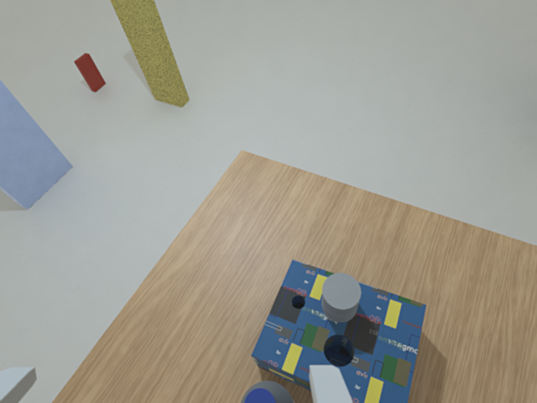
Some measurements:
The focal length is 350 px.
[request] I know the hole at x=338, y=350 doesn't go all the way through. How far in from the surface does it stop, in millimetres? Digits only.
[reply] 57
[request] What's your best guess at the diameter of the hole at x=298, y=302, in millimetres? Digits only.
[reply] 20
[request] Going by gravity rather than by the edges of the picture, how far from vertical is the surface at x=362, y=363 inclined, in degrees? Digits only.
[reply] 90
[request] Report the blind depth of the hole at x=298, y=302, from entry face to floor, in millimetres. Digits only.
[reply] 30
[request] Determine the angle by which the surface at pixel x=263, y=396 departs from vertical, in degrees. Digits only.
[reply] 90
